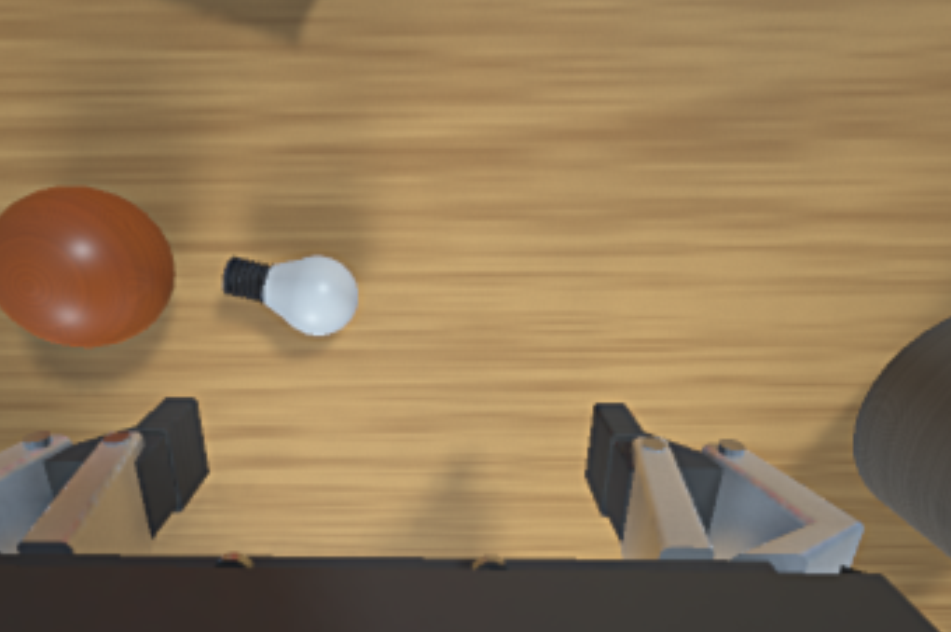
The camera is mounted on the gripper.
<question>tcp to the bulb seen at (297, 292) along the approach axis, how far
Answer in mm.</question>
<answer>32 millimetres</answer>
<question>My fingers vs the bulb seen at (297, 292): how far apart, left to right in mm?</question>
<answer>29 millimetres to the left</answer>
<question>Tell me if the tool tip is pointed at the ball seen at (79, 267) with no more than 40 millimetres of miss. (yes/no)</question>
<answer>No</answer>
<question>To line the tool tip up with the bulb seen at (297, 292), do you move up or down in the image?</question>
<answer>Up</answer>
